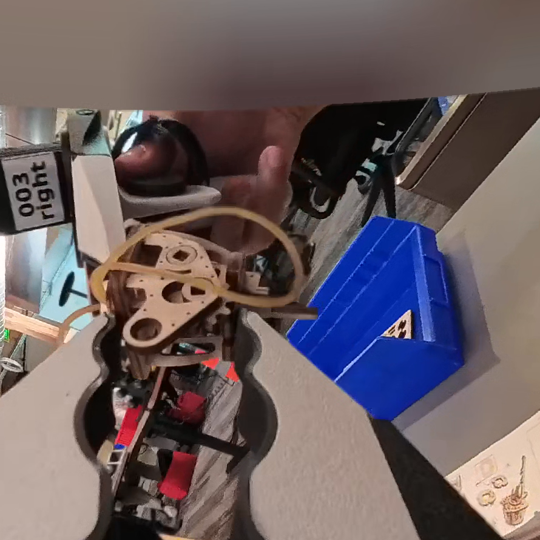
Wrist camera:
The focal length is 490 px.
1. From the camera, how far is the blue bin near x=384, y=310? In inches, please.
Estimated at 29.3 inches.
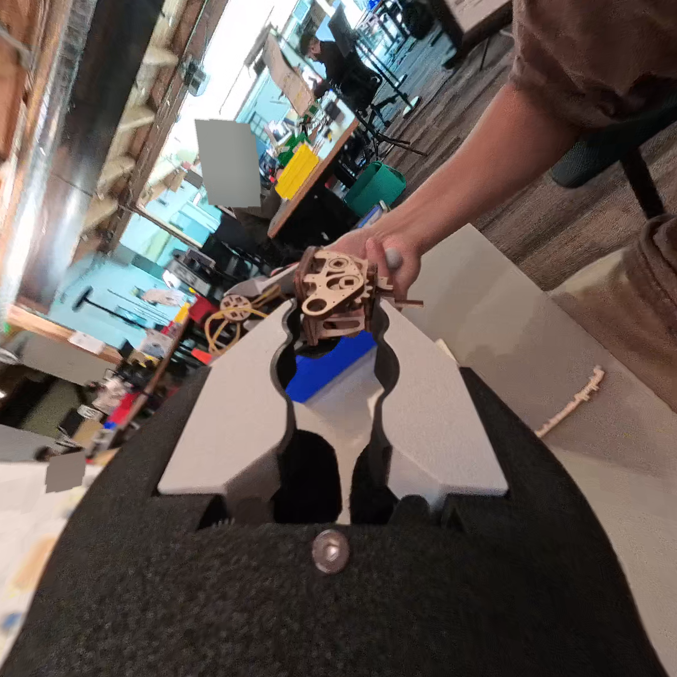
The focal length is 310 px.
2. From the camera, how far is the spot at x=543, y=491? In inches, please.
Estimated at 2.5 inches.
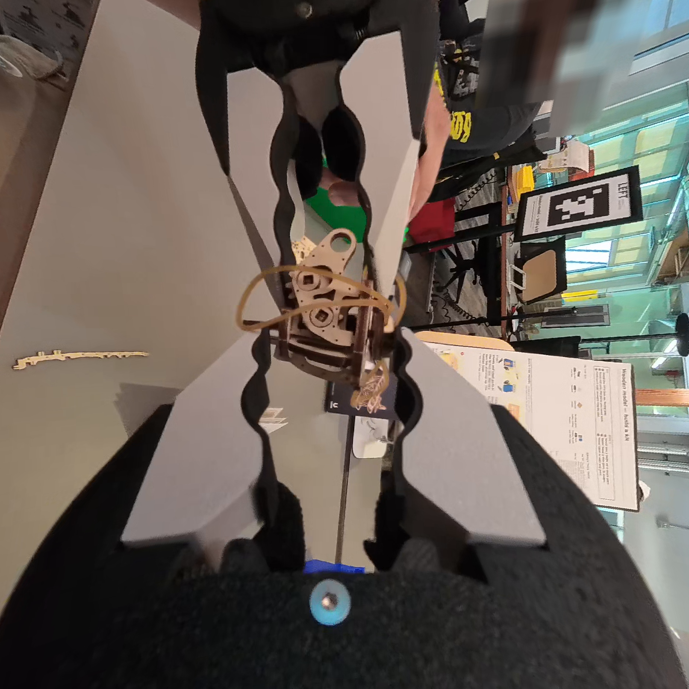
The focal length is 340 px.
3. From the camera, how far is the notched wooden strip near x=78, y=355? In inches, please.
Estimated at 13.2 inches.
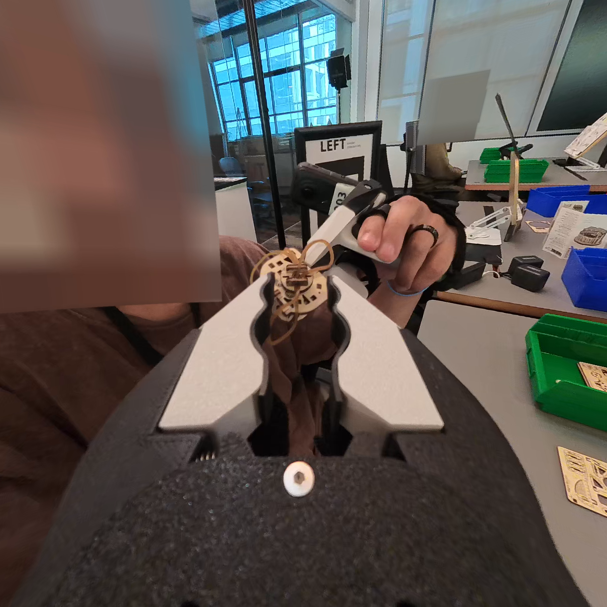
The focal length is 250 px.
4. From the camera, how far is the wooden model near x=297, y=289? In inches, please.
Estimated at 6.1 inches.
